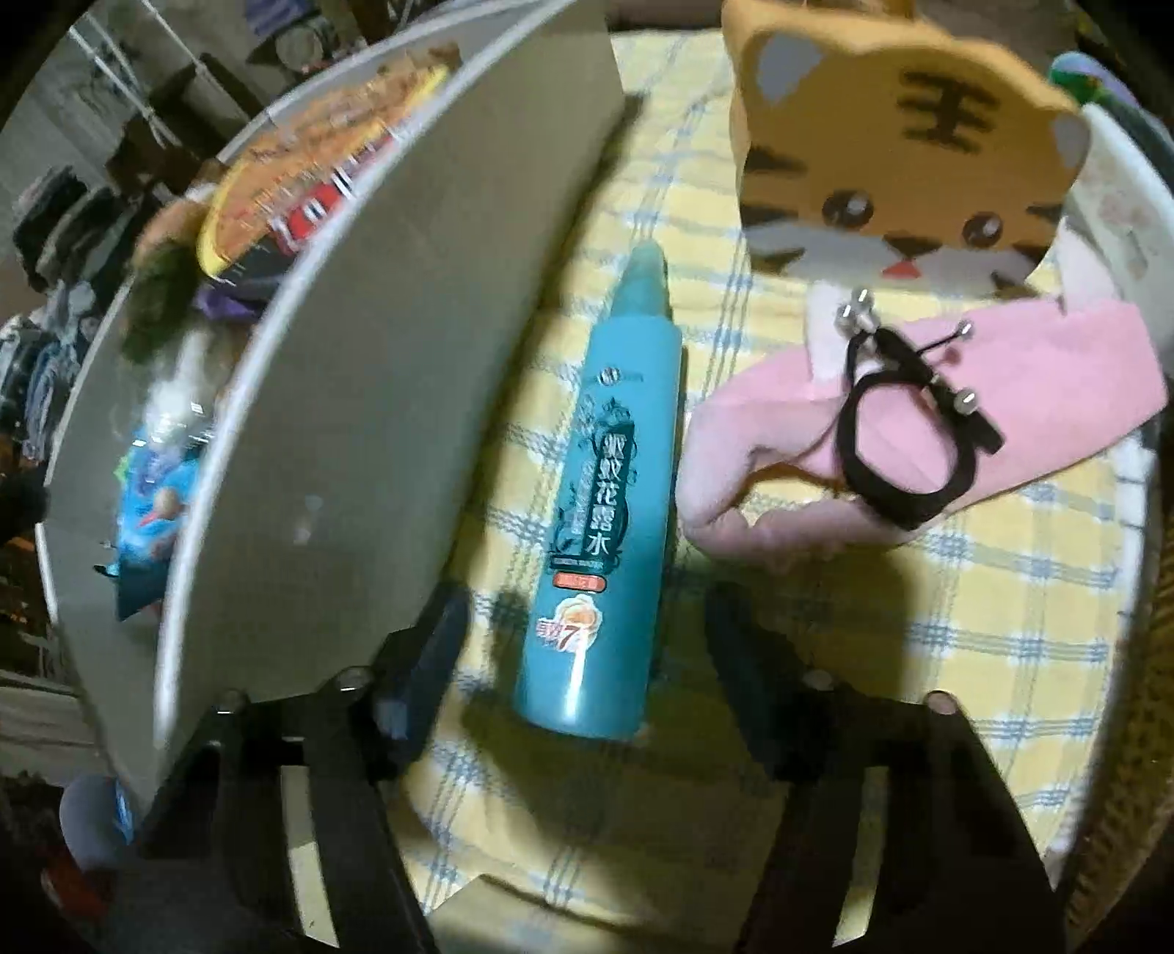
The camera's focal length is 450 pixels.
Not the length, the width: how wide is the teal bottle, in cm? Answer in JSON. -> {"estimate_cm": 3.3}
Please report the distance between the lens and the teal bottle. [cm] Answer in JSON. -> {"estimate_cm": 12.1}
